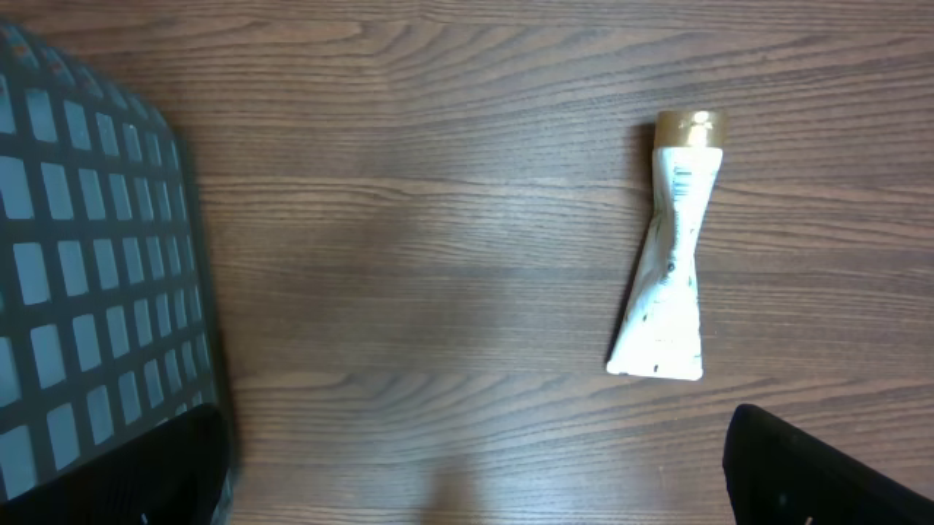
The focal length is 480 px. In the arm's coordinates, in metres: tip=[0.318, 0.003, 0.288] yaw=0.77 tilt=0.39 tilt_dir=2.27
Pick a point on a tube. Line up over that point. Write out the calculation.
Tube: pixel (657, 349)
Spot straight below the gripper: (458, 280)
Gap right in the picture ≈ 0.158 m
Gap up in the picture ≈ -0.051 m
Picture right, in the arm's axes = (cos(yaw), sin(yaw)) = (cos(0.77), sin(0.77)) = (0.718, 0.696)
Picture up, in the arm's axes = (-sin(yaw), cos(yaw)) = (-0.696, 0.718)
Move = gap right · picture right + gap up · picture up = 0.158 · (0.718, 0.696) + (-0.051) · (-0.696, 0.718) = (0.149, 0.073) m
Goal = tip + move = (0.318, 0.003) + (0.149, 0.073) = (0.467, 0.076) m
Length of the move = √(0.149² + 0.073²) = 0.166 m
Lined up to begin with (within 0.02 m)? 0.166 ≥ 0.02, so no
